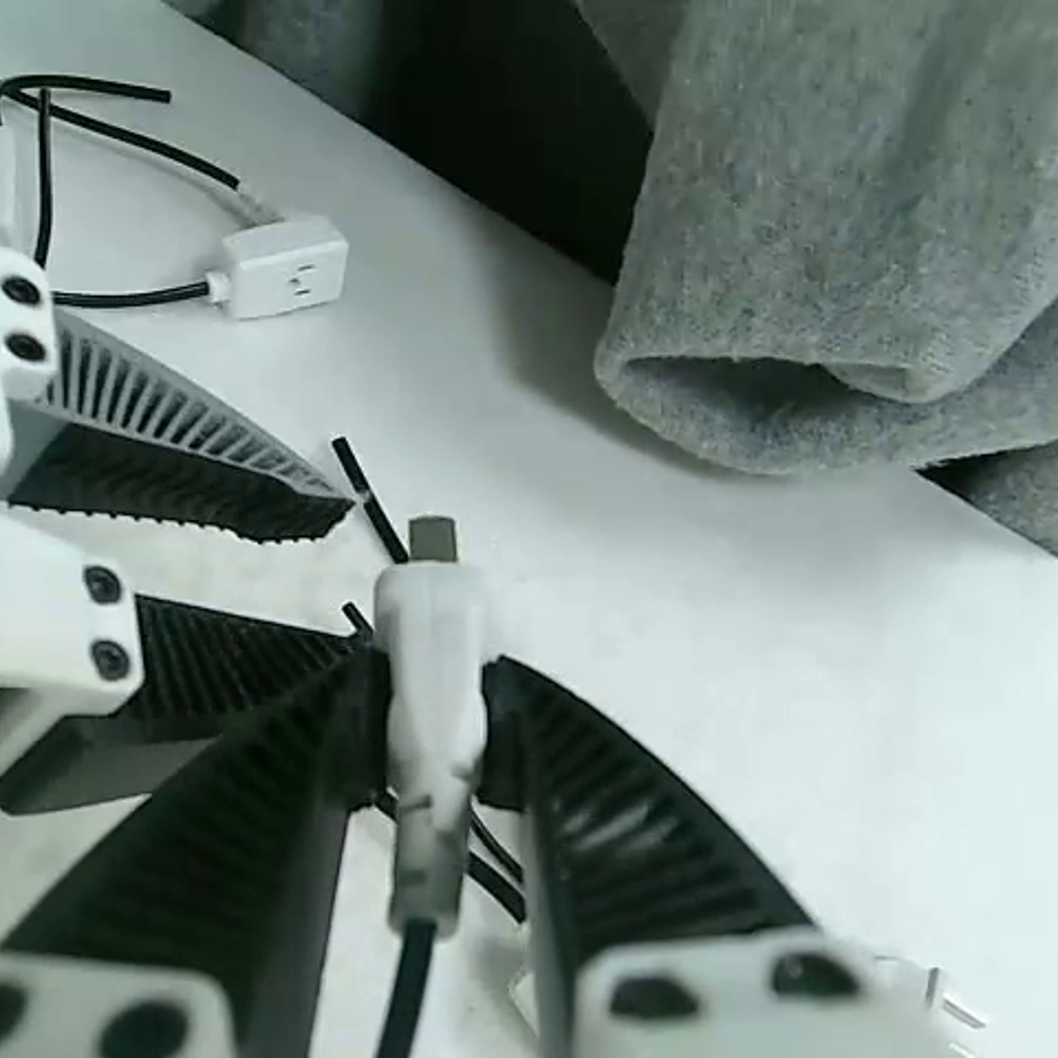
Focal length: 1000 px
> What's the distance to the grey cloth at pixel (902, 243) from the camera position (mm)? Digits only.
309
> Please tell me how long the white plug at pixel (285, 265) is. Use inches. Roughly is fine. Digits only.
2
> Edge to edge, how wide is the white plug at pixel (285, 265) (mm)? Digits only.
34
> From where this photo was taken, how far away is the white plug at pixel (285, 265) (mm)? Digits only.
390
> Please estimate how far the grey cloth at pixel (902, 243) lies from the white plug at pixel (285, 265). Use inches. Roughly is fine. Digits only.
9
